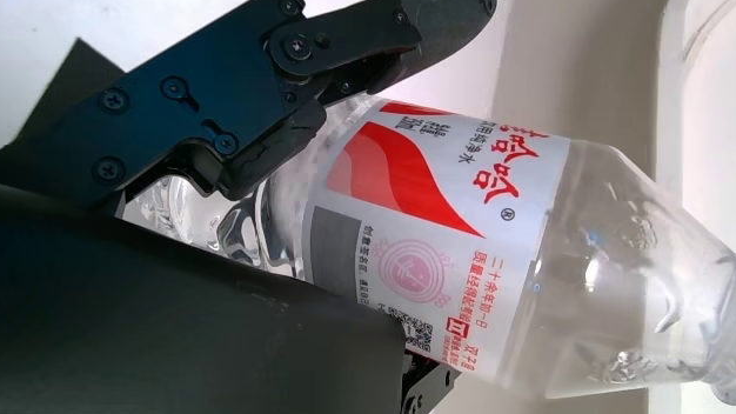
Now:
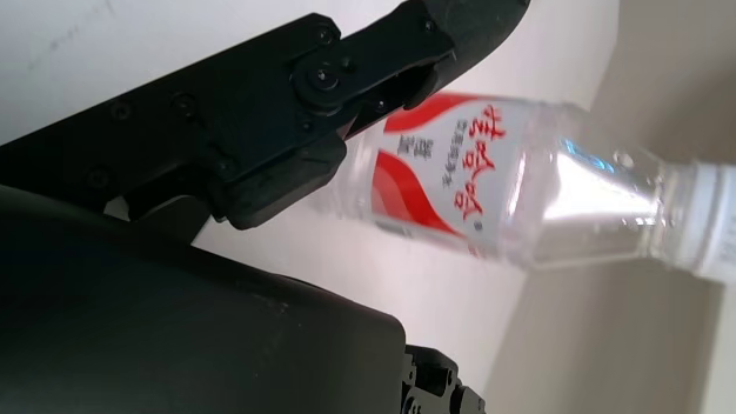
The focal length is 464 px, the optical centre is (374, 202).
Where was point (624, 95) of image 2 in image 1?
[538, 29]
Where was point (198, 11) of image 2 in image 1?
out of view
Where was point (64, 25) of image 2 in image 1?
out of view
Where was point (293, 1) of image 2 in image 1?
out of view
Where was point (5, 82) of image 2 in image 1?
out of view
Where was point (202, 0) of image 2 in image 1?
out of view
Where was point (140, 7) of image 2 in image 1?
out of view
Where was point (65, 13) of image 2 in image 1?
out of view
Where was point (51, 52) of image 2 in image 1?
out of view
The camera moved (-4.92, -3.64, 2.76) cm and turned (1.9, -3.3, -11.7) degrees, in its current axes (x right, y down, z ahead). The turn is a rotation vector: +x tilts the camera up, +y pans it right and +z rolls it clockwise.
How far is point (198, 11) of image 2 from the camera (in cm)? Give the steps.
Match in image 1: out of view, so can't triangulate
Estimated depth ≈ 16.4 cm
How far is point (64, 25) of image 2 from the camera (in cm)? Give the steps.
Match in image 1: out of view, so can't triangulate
Estimated depth ≈ 13.1 cm
